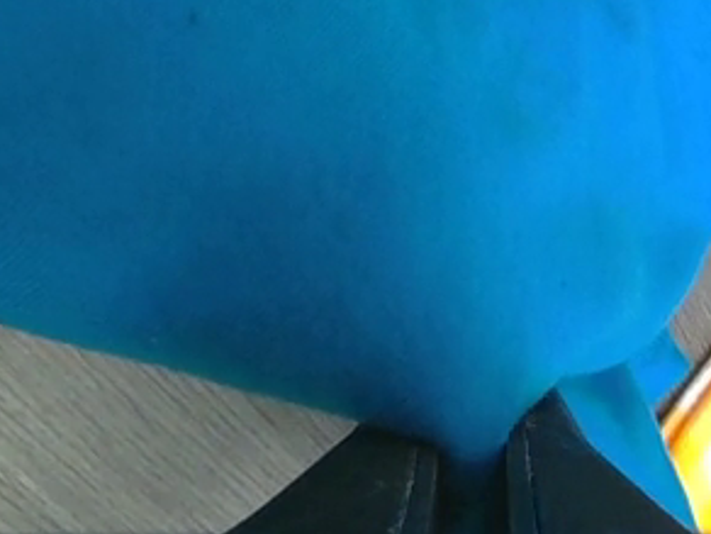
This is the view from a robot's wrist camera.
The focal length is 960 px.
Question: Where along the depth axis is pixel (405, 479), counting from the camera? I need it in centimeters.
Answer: 9.3 centimeters

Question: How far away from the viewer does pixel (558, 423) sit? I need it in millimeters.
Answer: 109 millimeters

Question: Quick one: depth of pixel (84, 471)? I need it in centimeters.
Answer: 20.9 centimeters

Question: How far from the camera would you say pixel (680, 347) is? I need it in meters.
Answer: 0.300 meters

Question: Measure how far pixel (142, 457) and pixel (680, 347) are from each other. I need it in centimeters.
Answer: 17.4 centimeters

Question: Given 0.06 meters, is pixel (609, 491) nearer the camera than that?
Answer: No

